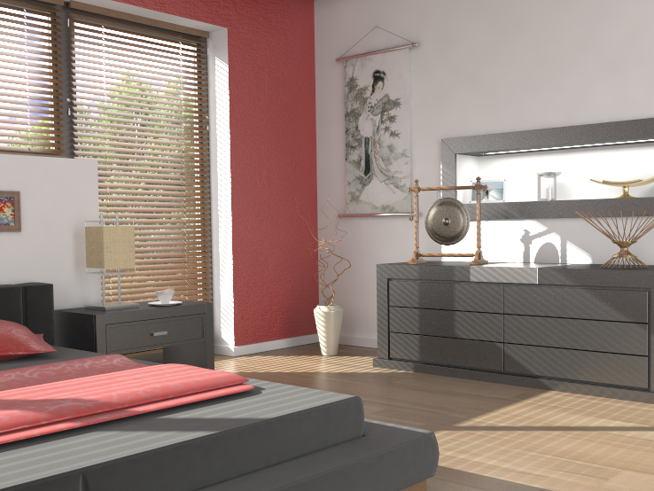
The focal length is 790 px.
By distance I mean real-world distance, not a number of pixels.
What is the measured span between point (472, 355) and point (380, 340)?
64 cm

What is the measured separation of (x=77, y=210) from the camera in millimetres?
4216

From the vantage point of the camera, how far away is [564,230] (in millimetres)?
4381

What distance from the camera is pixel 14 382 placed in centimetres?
256

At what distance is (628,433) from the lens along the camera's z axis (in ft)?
9.80

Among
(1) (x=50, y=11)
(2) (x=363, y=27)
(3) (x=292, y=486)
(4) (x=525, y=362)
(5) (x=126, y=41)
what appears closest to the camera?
(3) (x=292, y=486)

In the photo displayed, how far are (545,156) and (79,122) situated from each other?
273 cm

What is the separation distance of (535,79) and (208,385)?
2.95 m

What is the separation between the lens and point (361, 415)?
2357mm

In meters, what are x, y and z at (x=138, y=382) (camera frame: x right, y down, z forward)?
(-0.57, 0.41, 2.39)

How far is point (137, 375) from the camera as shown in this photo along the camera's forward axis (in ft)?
8.24

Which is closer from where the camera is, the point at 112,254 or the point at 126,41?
the point at 112,254

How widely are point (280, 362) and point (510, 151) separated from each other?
1915 millimetres

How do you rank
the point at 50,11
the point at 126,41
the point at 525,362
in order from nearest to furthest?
the point at 525,362
the point at 50,11
the point at 126,41

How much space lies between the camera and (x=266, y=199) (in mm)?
5328

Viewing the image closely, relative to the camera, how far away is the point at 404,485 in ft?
7.46

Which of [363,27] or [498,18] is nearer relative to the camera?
[498,18]

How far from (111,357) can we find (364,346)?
2701 millimetres

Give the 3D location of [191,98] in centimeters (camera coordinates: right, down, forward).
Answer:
(-87, -95, 517)

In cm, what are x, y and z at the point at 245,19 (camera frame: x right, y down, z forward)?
(-52, -147, 520)

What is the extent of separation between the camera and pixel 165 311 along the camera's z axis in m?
4.08

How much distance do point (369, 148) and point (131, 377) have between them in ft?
10.4
